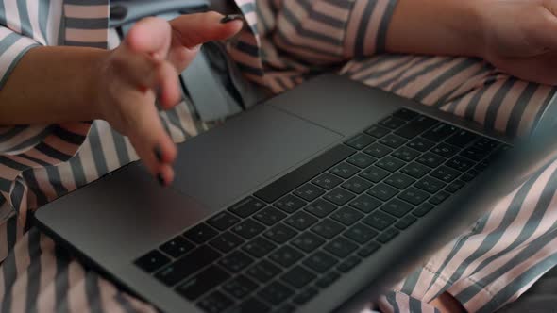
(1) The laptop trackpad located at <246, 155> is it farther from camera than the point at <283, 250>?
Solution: Yes.
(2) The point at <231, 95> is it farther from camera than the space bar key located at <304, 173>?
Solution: Yes.
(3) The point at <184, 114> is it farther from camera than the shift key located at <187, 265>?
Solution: Yes.
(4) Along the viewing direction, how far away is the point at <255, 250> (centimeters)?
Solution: 70.7cm.
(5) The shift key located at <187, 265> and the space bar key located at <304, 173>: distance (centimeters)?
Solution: 13.9cm.
